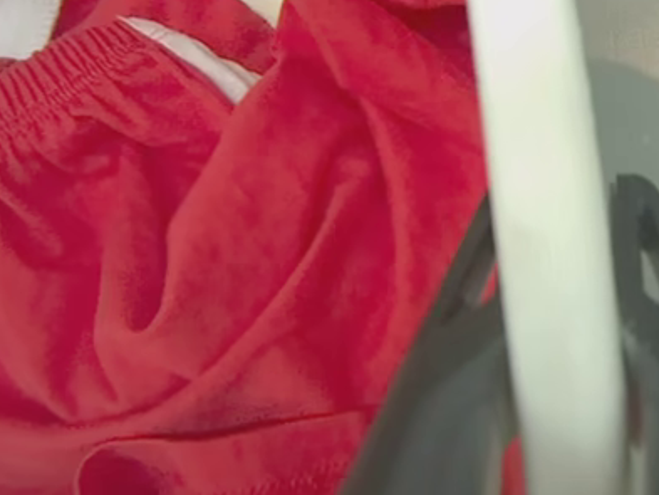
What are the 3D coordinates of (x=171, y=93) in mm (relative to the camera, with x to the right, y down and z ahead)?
(-37, -38, 223)

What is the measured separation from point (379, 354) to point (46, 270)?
79 mm

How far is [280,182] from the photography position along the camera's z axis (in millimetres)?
207

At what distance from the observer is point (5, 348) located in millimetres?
229

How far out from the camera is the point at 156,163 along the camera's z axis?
0.223 meters

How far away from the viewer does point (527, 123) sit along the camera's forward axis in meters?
0.078

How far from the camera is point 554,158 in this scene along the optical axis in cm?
7.7

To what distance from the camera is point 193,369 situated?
201 mm

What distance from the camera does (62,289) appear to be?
222 millimetres

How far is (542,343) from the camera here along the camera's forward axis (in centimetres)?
7.6

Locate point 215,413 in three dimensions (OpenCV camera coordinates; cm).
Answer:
(-2.4, 3.7, 20.6)

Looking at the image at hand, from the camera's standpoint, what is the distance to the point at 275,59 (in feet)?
0.769

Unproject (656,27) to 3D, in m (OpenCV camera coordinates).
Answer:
(0.087, -0.061, 0.214)
